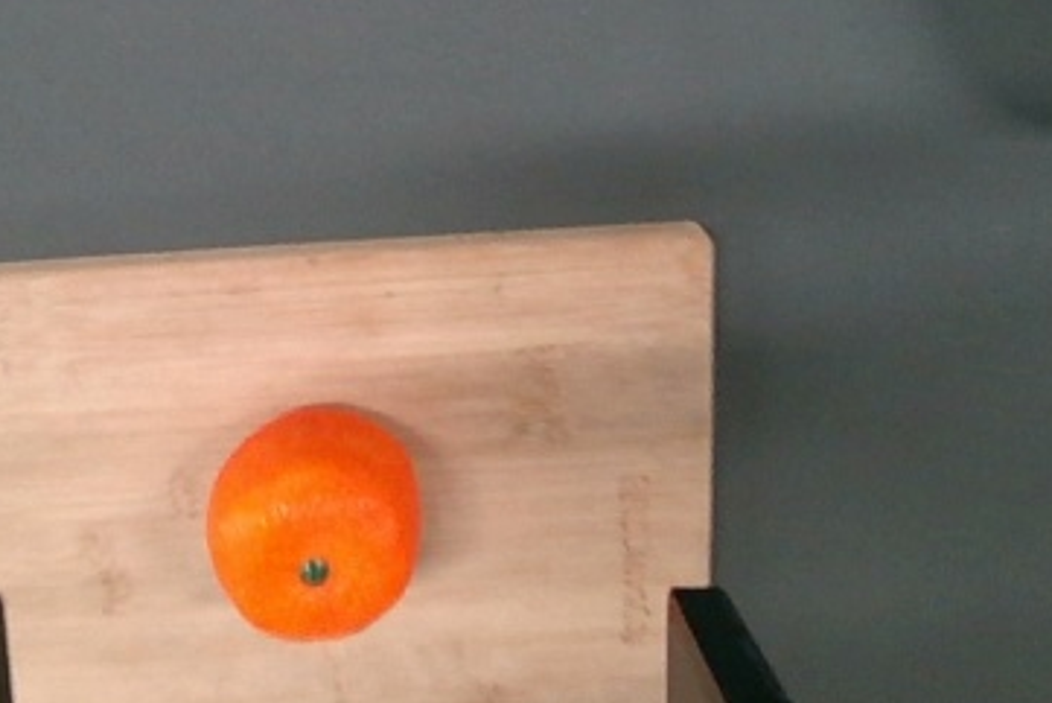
The real width of the orange is roughly 6.5 centimeters.
In this image, the depth of the board is roughly 38.5 centimeters.
The board at (13, 430) and the orange at (310, 523) sit about 12.0 centimeters from each other.
